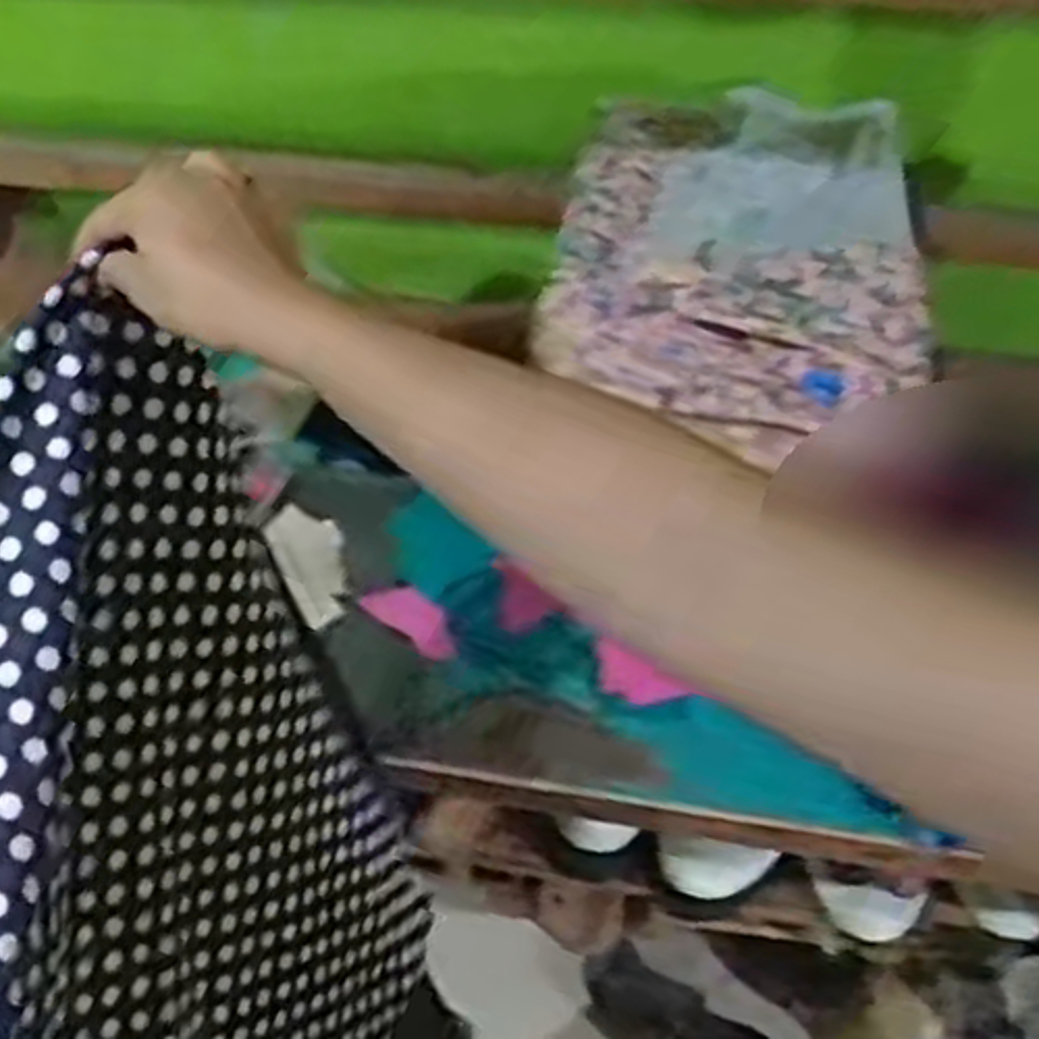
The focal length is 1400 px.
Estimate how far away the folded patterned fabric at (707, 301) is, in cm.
82.8
